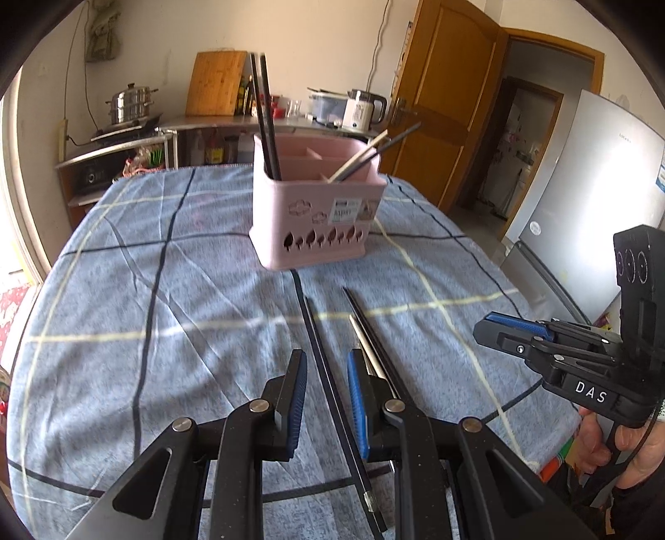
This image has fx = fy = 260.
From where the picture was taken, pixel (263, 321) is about 24.1cm away.
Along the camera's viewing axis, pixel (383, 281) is 32.1cm out.
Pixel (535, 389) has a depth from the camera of 23.2cm.
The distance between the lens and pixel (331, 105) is 119.0cm.
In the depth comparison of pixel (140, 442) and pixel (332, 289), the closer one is pixel (140, 442).
